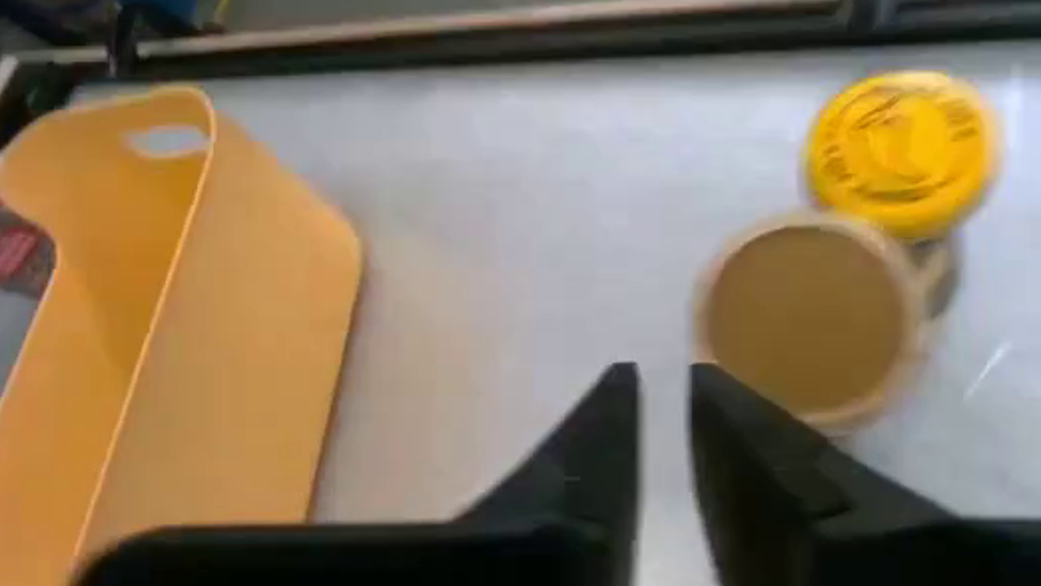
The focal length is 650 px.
(1) What gripper opening do I need for the yellow-lidded jar near (900,148)? [millimeters] Say it as you would aloud.
Solution: Fifty millimetres
(2) Where along the depth axis is the tan-lidded jar near (820,319), counting from the camera? [millimeters] Say it as you would aloud.
Solution: One hundred sixty-two millimetres
